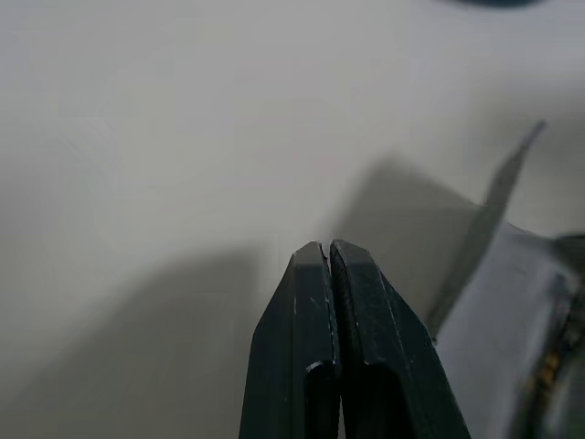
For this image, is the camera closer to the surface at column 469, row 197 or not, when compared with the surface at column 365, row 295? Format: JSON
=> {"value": false}
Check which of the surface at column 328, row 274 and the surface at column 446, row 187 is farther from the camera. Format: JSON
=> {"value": "surface at column 446, row 187"}
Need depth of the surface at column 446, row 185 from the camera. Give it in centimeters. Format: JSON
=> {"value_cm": 15.1}
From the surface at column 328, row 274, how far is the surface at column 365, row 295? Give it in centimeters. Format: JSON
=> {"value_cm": 1.3}
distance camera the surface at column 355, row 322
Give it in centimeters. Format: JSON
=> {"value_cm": 6.3}
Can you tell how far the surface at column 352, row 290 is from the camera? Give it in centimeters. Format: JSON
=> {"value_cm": 6.9}
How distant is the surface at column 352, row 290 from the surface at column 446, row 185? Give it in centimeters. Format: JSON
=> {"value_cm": 10.2}
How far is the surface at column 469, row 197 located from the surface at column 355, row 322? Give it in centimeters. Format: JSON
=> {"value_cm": 11.1}
